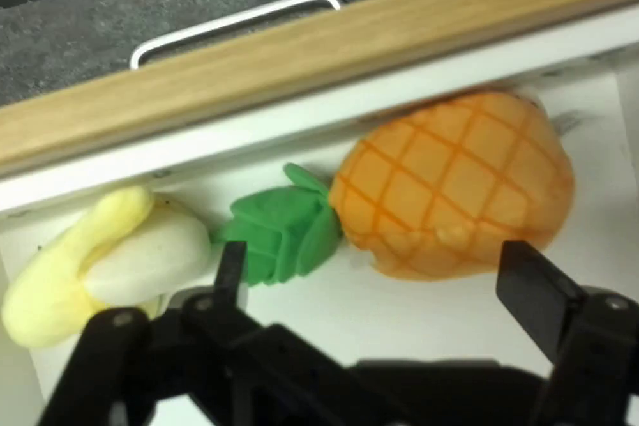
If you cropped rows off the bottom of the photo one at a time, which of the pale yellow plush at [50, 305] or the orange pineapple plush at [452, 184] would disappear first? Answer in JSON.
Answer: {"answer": "the pale yellow plush"}
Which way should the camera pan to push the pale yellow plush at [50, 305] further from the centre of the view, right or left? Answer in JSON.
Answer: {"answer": "right"}
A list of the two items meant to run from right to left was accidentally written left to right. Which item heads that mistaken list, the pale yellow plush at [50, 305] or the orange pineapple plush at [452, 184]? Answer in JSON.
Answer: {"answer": "the pale yellow plush"}
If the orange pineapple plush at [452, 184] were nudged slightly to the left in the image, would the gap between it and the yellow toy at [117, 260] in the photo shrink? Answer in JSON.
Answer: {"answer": "yes"}
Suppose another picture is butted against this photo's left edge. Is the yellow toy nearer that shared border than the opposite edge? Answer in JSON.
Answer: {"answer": "yes"}
